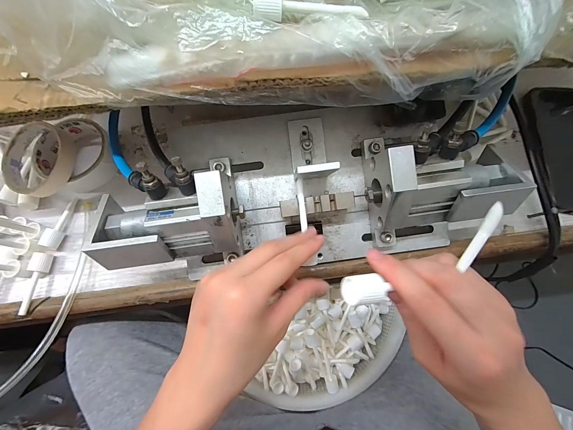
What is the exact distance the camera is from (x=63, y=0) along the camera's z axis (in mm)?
142

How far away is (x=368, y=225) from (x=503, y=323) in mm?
144

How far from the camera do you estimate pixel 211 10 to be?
0.155 meters

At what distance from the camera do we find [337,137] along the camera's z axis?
0.917ft

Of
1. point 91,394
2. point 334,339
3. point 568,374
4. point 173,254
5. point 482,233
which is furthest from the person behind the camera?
point 568,374

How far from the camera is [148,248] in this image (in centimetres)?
22.2

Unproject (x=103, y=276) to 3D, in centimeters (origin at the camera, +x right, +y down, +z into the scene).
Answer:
(-20.7, 6.9, 30.2)

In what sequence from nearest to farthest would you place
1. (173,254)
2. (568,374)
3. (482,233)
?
(482,233)
(173,254)
(568,374)

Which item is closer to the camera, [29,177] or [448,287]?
[448,287]

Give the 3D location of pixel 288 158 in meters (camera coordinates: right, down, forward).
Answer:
(0.002, -0.059, 0.277)

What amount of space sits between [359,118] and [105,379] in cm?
42.2

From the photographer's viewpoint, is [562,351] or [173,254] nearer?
[173,254]

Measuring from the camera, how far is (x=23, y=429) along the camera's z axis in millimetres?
462

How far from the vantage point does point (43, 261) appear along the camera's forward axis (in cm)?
29.8

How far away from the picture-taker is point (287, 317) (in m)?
0.194

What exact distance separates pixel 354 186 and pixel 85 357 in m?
0.382

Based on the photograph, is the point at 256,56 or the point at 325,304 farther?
the point at 325,304

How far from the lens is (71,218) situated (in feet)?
1.049

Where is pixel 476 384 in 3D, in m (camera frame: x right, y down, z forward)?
(0.109, 0.097, 0.153)

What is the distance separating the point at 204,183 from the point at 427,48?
0.585 ft

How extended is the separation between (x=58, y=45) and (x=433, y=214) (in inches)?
11.96

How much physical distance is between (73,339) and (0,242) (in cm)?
14.5

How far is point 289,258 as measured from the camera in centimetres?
19.3
